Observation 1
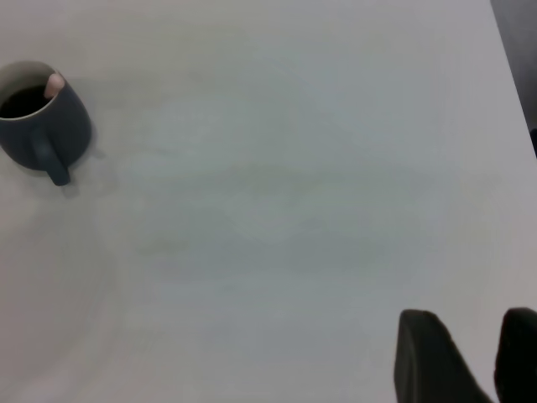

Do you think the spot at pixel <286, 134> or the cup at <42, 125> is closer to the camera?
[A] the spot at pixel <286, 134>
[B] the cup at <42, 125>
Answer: [B]
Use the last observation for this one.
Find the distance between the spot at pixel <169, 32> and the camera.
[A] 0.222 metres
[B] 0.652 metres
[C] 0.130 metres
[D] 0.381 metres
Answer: [B]
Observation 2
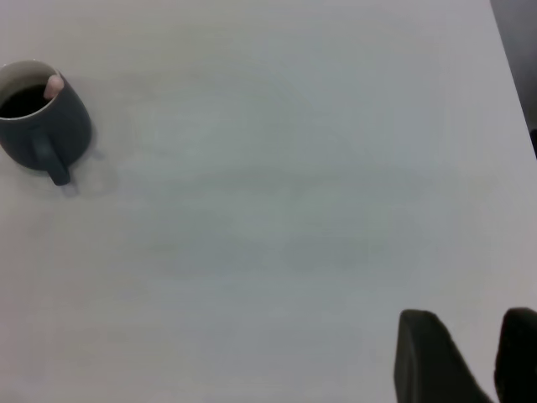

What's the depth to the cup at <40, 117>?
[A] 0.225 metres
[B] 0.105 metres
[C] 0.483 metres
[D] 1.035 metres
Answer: [C]
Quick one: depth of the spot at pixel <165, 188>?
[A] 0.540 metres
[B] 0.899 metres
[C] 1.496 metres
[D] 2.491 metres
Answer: [A]
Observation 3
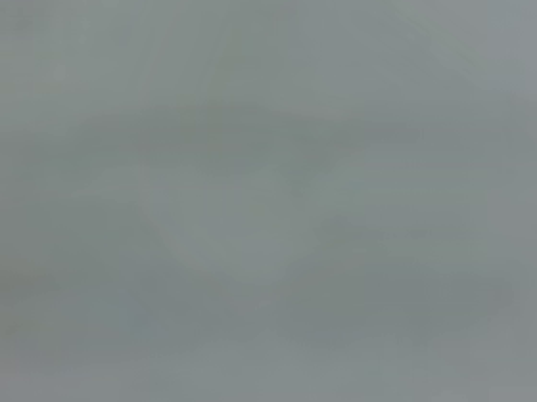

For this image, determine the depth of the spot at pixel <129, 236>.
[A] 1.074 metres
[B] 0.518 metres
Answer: [B]
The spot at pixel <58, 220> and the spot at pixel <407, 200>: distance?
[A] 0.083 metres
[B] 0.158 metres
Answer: [B]
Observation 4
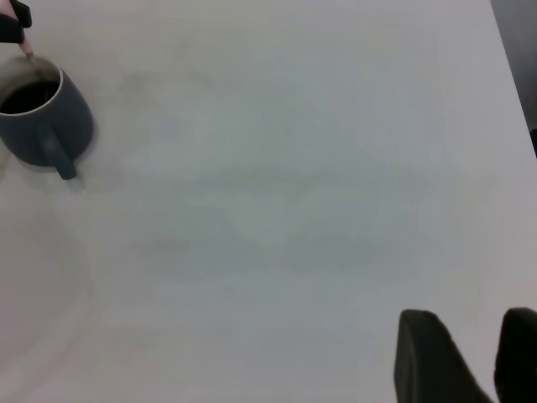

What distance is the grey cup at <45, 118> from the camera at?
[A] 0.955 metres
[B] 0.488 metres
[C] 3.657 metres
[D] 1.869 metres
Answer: [B]
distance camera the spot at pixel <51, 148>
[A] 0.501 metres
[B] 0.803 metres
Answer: [A]
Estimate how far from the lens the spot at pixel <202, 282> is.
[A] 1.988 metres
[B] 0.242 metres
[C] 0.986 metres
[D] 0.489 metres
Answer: [D]
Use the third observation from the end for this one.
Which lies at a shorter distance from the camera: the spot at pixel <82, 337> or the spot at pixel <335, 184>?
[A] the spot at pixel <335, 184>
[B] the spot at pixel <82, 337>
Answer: [B]
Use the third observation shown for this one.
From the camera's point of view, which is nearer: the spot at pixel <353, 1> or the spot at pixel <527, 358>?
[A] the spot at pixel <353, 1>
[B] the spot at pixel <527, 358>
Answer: [B]
